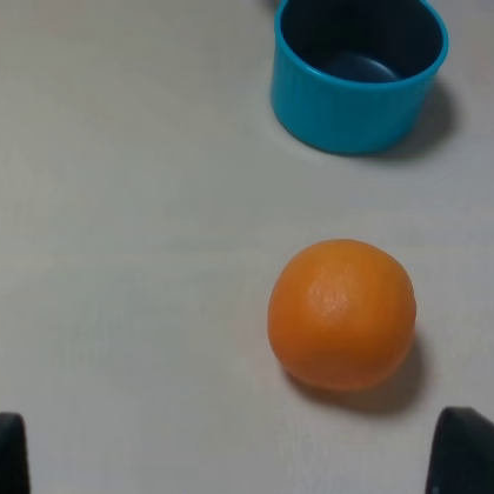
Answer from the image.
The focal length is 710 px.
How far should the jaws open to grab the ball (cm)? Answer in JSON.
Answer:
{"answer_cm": 7.4}
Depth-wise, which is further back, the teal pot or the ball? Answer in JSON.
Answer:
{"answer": "teal pot"}
